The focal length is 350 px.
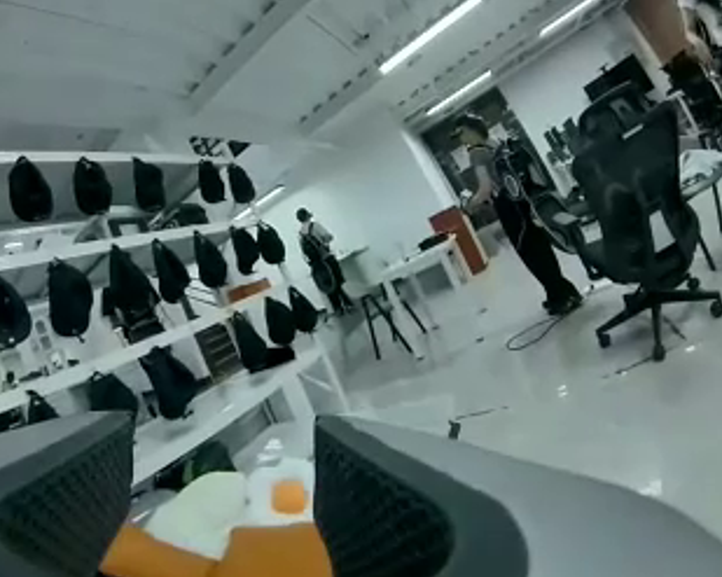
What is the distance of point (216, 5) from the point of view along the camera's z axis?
6.047 feet

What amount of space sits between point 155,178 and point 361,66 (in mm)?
3357

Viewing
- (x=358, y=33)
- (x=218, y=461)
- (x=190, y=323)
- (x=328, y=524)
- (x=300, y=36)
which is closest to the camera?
(x=328, y=524)

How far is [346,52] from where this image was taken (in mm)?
3325

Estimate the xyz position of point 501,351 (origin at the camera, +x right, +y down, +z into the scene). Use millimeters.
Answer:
(977, 433, 2598)

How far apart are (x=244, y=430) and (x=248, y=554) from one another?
1308mm

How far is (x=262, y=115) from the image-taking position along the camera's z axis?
3646 millimetres

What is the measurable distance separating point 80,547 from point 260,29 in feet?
10.014

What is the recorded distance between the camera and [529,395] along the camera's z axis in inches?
75.18

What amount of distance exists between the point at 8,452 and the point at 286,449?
6.753 feet

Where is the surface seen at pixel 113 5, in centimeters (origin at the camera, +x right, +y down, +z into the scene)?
(-128.9, -168.7, 131.9)

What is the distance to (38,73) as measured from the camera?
1329mm

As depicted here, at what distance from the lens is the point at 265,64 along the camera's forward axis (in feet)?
9.031

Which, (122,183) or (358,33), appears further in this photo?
(358,33)

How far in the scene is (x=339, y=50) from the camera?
3.204m

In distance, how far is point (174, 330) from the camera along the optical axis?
4.079ft

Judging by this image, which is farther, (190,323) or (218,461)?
(218,461)

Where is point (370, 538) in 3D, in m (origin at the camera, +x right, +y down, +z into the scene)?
(0.006, 0.058, 0.080)

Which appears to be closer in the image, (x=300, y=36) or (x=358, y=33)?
(x=300, y=36)

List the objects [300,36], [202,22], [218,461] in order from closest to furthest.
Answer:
[218,461], [202,22], [300,36]

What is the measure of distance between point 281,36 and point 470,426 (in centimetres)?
298.8

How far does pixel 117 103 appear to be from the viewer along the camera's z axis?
2056mm

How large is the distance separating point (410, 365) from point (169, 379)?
7.411 ft
